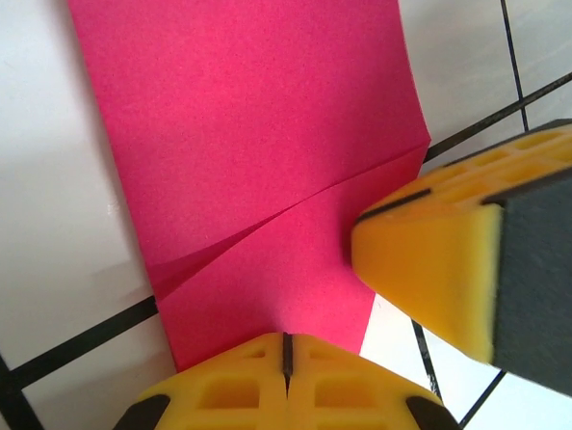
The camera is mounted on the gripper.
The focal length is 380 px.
Q1. Of the two, the folded magenta sheet at 265,125 and the surface at 58,69, which is closest to the camera?
A1. the surface at 58,69

Q2. Of the two, the surface at 410,270 and the surface at 358,122, which is closest to the camera?
A2. the surface at 410,270

Q3. what is distance of the surface at 103,205 to the camera
A3. approximately 2.9 inches

Q4. Estimate how far from the lens the surface at 548,362 is.
A4. approximately 3.0 inches

Q5. How far into the scene is the surface at 545,253, counting from the camera?
A5. approximately 2.8 inches

Q6. What's the range from the camera to the surface at 309,339?
A6. approximately 3.4 inches

Q7. How far apart, point to point, are the folded magenta sheet at 265,125 and the surface at 358,122?
A7. approximately 1.3 inches

Q8. Straight-line distance, the surface at 309,339 to the surface at 103,205?
A8. approximately 2.0 inches

